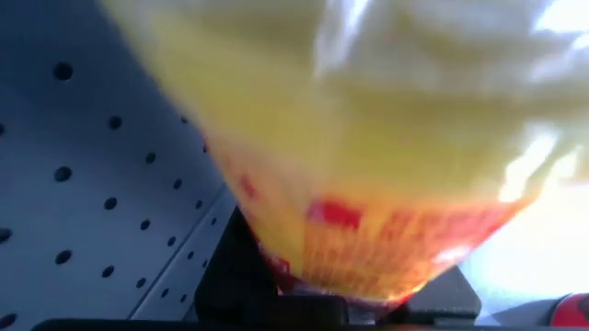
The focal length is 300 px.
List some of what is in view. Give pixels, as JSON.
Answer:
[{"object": "pegboard", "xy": [82, 175]}]

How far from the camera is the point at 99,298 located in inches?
5.45

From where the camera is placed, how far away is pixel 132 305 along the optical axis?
0.16 meters

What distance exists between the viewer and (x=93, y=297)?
5.32 inches
